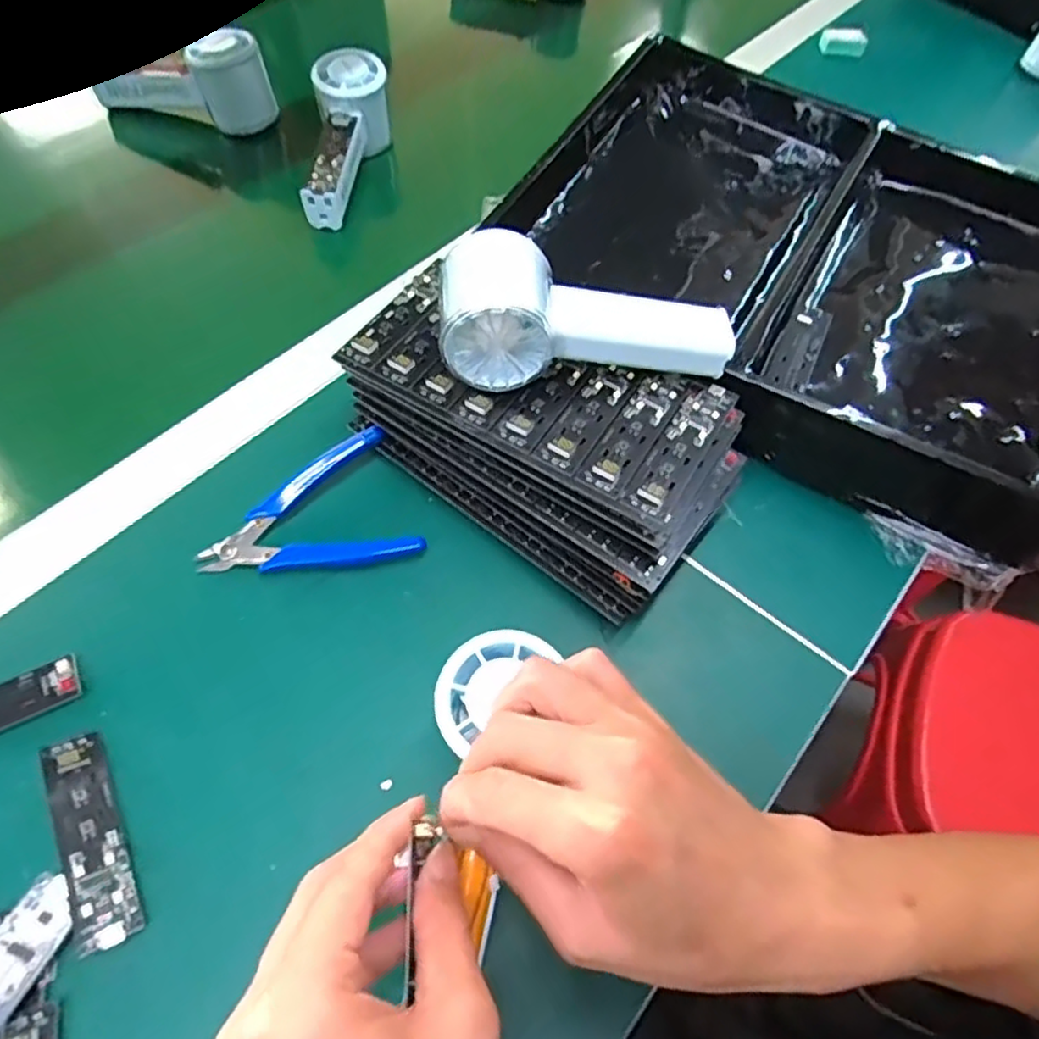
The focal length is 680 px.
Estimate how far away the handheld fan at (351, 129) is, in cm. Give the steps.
Edges: (356, 47), (339, 231)
Physical size ≈ 14.9 cm
Size in the image = √((356 - 339)² + (231 - 47)²) = 185 px
Distance from the camera = focal length · physical size / size in the image = 680 · 14.9 / 185 = 54.8 cm
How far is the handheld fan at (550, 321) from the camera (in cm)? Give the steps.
Edges: (438, 336), (728, 315)
Physical size ≈ 14.7 cm
Size in the image = √((728 - 438)² + (336 - 315)²) = 291 px
Distance from the camera = focal length · physical size / size in the image = 680 · 14.7 / 291 = 34.4 cm
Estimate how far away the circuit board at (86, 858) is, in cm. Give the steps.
Edges: (68, 739), (114, 948)
Physical size ≈ 9.2 cm
Size in the image = √((114 - 68)² + (948 - 739)²) = 214 px
Distance from the camera = focal length · physical size / size in the image = 680 · 9.2 / 214 = 29.2 cm
